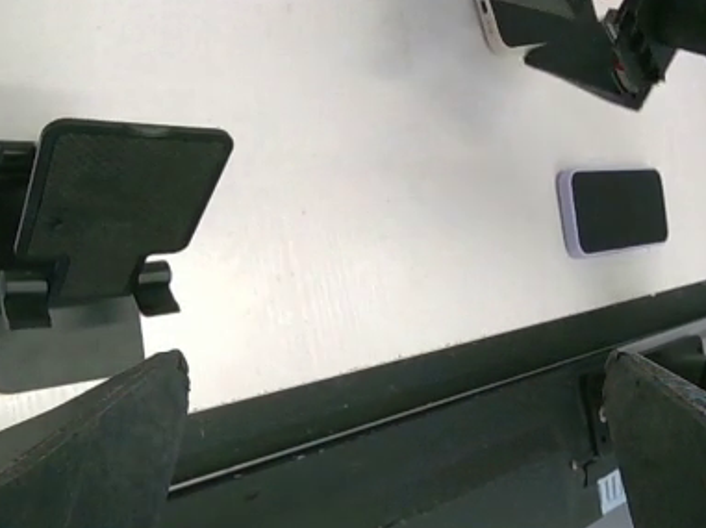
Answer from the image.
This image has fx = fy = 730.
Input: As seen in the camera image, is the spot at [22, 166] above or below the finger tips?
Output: above
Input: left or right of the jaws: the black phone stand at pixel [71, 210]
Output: left
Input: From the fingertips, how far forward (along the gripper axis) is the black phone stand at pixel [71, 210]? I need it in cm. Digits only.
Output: 10.1
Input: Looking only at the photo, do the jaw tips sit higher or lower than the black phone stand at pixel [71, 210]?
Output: lower
